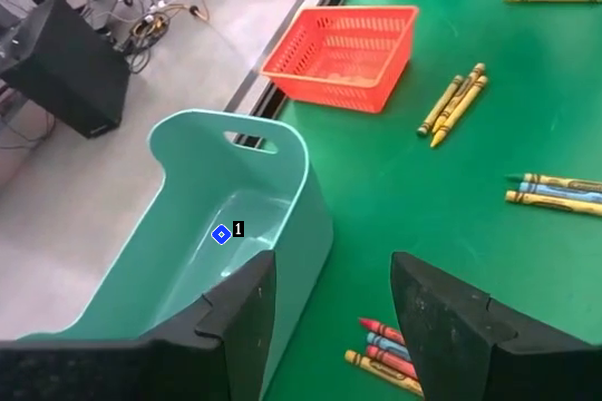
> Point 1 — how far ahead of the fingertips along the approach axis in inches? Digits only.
10.5
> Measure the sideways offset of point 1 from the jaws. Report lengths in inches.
left 3.9
